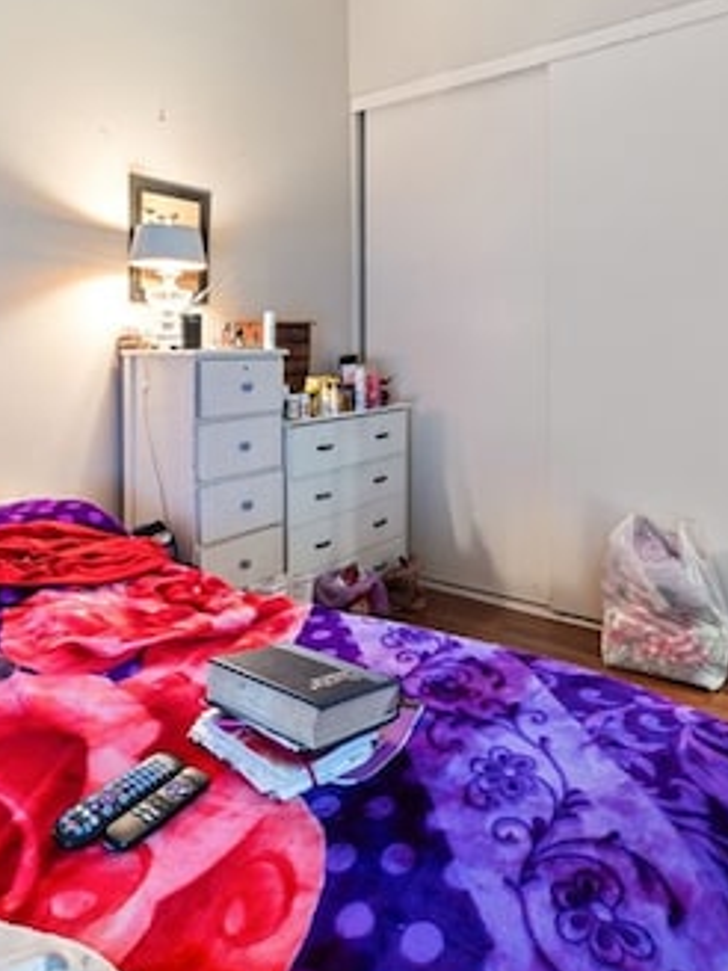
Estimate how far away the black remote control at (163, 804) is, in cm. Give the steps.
Edge pixels: (106, 849), (206, 773)
Real size across the line of sight: about 14.5 cm
Size in pixels = sqrt((206 - 106)^2 + (849 - 773)^2) = 126 px
Focal length: about 740 px
Distance from the camera = focal length * real size / size in pixels = 740 * 14.5 / 126 = 85.2 cm
